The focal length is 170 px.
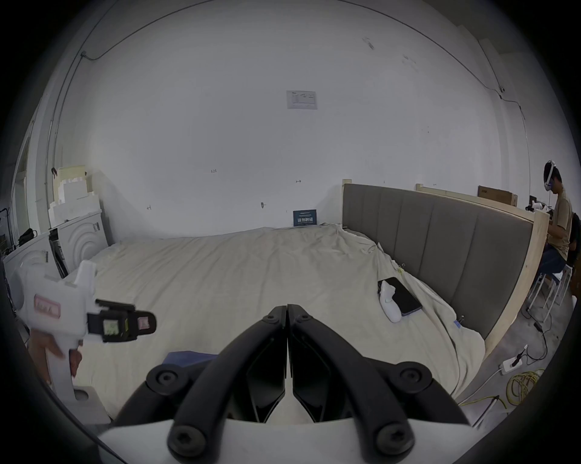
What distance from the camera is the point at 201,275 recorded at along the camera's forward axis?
2.048 feet

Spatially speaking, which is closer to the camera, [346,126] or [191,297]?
[191,297]

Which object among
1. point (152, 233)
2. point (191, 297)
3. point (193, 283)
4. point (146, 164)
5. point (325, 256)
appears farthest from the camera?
point (152, 233)

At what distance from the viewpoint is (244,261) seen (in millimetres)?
737

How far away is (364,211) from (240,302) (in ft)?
2.413

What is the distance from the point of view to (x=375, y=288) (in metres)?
0.481

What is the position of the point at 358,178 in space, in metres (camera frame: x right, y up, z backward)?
(0.523, 0.422, -1.230)

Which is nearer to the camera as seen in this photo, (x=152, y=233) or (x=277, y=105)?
(x=277, y=105)

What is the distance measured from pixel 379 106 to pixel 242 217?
145.6 cm

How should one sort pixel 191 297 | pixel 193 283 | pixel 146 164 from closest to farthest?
1. pixel 191 297
2. pixel 193 283
3. pixel 146 164

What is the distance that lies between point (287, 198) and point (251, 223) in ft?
1.056

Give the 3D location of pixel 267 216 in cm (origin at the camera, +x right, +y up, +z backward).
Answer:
(-16.7, 11.9, -124.4)

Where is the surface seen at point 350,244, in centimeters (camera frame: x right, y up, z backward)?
(29.4, -5.9, -81.8)

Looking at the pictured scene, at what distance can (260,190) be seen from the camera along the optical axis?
1.185m

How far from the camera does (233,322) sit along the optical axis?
1.329 ft

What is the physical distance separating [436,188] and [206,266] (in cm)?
208.4

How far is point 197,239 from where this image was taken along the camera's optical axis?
1.071 meters

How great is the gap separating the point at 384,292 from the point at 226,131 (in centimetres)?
129.4

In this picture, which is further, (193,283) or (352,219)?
(352,219)

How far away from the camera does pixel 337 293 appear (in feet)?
1.613

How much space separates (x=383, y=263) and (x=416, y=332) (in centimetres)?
32.0

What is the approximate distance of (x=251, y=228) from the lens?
4.118 feet

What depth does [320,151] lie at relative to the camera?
1.146 metres
